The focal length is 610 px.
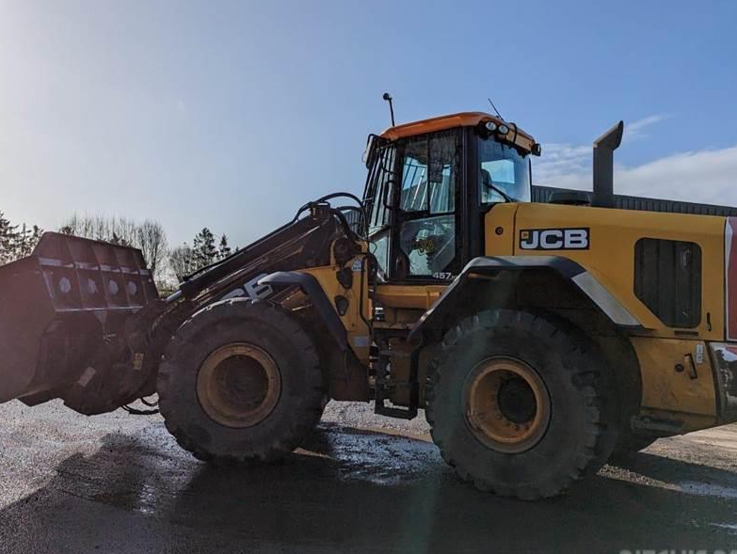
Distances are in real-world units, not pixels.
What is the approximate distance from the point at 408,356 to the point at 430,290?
0.63m

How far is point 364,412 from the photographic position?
7.86 meters

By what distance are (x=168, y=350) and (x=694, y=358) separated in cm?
412

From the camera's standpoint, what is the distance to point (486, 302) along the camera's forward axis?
490cm

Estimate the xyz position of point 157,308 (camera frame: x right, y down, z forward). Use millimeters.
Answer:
(-2079, 313, 6061)

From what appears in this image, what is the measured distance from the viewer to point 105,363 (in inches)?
226

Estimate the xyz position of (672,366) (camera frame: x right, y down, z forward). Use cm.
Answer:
(212, 62, 431)

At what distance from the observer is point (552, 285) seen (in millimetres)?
4717

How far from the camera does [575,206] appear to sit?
4.99 metres

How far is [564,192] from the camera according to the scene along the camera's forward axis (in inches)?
215

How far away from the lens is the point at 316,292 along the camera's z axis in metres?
5.53

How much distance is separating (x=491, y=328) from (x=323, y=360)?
1606 millimetres

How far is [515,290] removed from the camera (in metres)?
4.82

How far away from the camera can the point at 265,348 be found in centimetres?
516

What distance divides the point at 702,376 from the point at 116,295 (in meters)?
5.48

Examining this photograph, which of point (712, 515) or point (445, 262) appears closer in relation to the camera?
point (712, 515)

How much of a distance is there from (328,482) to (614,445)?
7.05 ft

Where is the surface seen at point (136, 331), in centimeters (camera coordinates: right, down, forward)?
(-224, 53, 597)

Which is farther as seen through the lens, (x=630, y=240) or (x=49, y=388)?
(x=49, y=388)

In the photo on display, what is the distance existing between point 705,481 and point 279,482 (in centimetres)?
359

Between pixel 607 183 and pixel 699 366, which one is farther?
pixel 607 183
